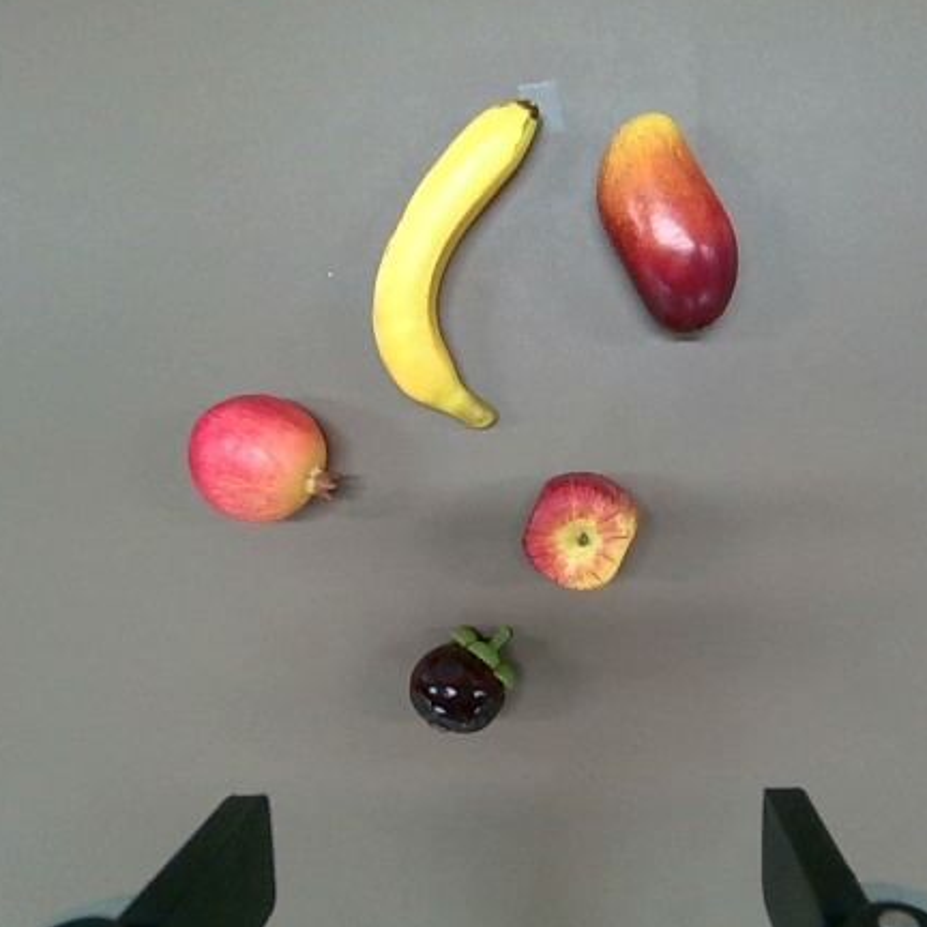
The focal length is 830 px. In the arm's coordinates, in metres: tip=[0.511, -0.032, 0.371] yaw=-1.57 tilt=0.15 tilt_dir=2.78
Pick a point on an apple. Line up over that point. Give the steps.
Apple: at (584, 518)
Going straight down, the gripper lands at: (590, 459)
Offset right in the image ≈ -0.001 m
Offset up in the image ≈ -0.023 m
Image right, in the arm's axes = (cos(yaw), sin(yaw)) = (cos(-1.57), sin(-1.57)) = (0.001, -1.000)
Image up, in the arm's axes = (-sin(yaw), cos(yaw)) = (1.000, 0.001)
Move = offset right · image right + offset up · image up = -0.001 · (0.001, -1.000) + (-0.023) · (1.000, 0.001) = (-0.023, 0.001) m
Goal = tip + move = (0.511, -0.032) + (-0.023, 0.001) = (0.488, -0.031) m
Length of the move = √((-0.023)² + 0.001²) = 0.023 m
Lined up before the move (within 0.02 m)? 0.023 ≥ 0.02, so no
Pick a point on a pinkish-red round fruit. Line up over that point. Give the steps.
Pinkish-red round fruit: at (256, 445)
Going straight down, the gripper lands at: (590, 459)
Offset right in the image ≈ -0.188 m
Offset up in the image ≈ 0.023 m
Image right, in the arm's axes = (cos(yaw), sin(yaw)) = (cos(-1.57), sin(-1.57)) = (0.001, -1.000)
Image up, in the arm's axes = (-sin(yaw), cos(yaw)) = (1.000, 0.001)
Move = offset right · image right + offset up · image up = -0.188 · (0.001, -1.000) + 0.023 · (1.000, 0.001) = (0.023, 0.188) m
Goal = tip + move = (0.511, -0.032) + (0.023, 0.188) = (0.534, 0.156) m
Length of the move = √(0.023² + 0.188²) = 0.189 m
Lined up before the move (within 0.02 m)? 0.189 ≥ 0.02, so no
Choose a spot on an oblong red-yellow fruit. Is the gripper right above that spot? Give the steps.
Oblong red-yellow fruit: at (666, 219)
Going straight down, the gripper lands at: (590, 459)
Offset right in the image ≈ 0.045 m
Offset up in the image ≈ 0.141 m
Image right, in the arm's axes = (cos(yaw), sin(yaw)) = (cos(-1.57), sin(-1.57)) = (0.001, -1.000)
Image up, in the arm's axes = (-sin(yaw), cos(yaw)) = (1.000, 0.001)
Move = offset right · image right + offset up · image up = 0.045 · (0.001, -1.000) + 0.141 · (1.000, 0.001) = (0.141, -0.045) m
Goal = tip + move = (0.511, -0.032) + (0.141, -0.045) = (0.652, -0.077) m
Length of the move = √(0.141² + (-0.045)²) = 0.148 m
Lined up (within 0.02 m)? 0.148 ≥ 0.02, so no
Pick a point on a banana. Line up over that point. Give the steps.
Banana: at (479, 159)
Going straight down, the gripper lands at: (590, 459)
Offset right in the image ≈ -0.058 m
Offset up in the image ≈ 0.178 m
Image right, in the arm's axes = (cos(yaw), sin(yaw)) = (cos(-1.57), sin(-1.57)) = (0.001, -1.000)
Image up, in the arm's axes = (-sin(yaw), cos(yaw)) = (1.000, 0.001)
Move = offset right · image right + offset up · image up = -0.058 · (0.001, -1.000) + 0.178 · (1.000, 0.001) = (0.178, 0.058) m
Goal = tip + move = (0.511, -0.032) + (0.178, 0.058) = (0.689, 0.026) m
Length of the move = √(0.178² + 0.058²) = 0.187 m
Lined up before the move (within 0.02 m)? 0.187 ≥ 0.02, so no
